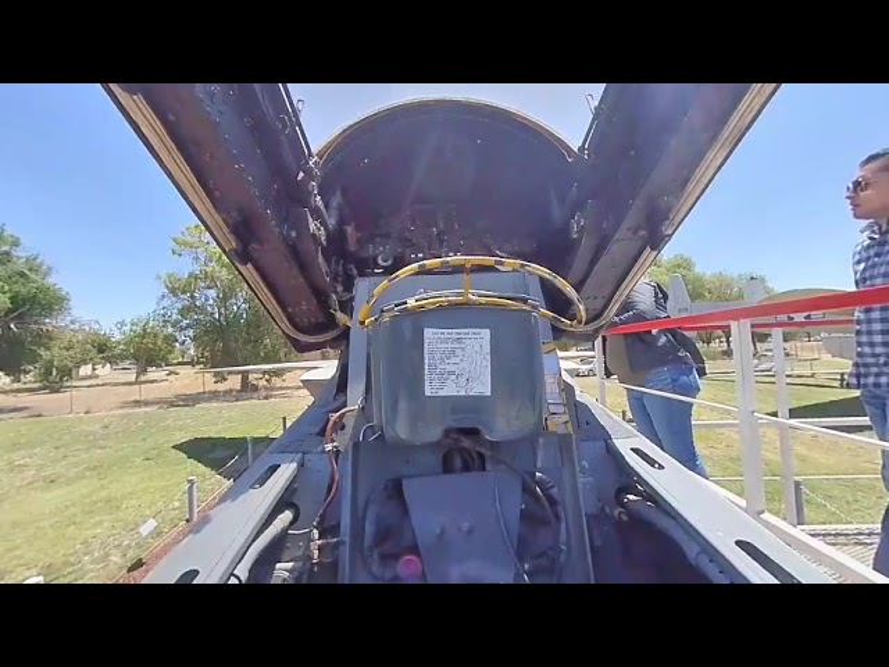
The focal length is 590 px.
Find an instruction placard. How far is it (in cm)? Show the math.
Pixel: (457, 361)
Edge pixels: (428, 330), (486, 395)
Size in the image = √((486 - 428)² + (395 - 330)²) = 87 px
Real size ≈ 22.8 cm
Distance from the camera = focal length · real size / size in the image = 590 · 22.8 / 87 = 154.6 cm
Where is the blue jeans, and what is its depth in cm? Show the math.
Pixel: (882, 431)
Edge pixels: (877, 392), (885, 575)
Size in the image = √((885 - 877)² + (575 - 392)²) = 183 px
Real size ≈ 63.7 cm
Distance from the camera = focal length · real size / size in the image = 590 · 63.7 / 183 = 205.4 cm
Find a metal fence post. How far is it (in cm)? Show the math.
Pixel: (748, 418)
Edge pixels: (741, 321), (756, 514)
Size in the image = √((756 - 741)² + (514 - 321)²) = 194 px
Real size ≈ 77.5 cm
Distance from the camera = focal length · real size / size in the image = 590 · 77.5 / 194 = 235.7 cm
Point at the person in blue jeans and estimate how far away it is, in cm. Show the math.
Pixel: (657, 374)
Edge pixels: (634, 288), (691, 470)
Size in the image = √((691 - 634)² + (470 - 288)²) = 191 px
Real size ≈ 111.1 cm
Distance from the camera = focal length · real size / size in the image = 590 · 111.1 / 191 = 343.2 cm
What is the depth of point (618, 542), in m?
1.773
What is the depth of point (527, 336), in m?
1.573
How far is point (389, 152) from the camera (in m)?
3.033
